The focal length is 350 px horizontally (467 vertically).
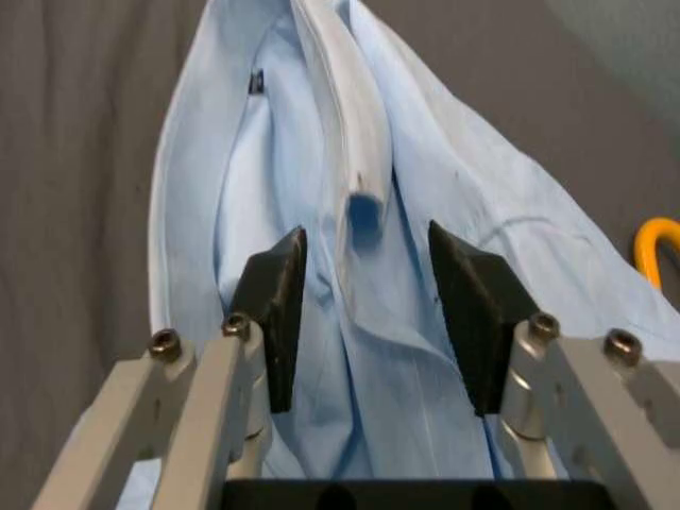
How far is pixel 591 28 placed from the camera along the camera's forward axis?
36.4 centimetres

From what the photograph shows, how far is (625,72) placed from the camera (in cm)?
35.9

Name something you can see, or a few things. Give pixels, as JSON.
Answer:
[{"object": "orange hanger", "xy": [644, 247]}]
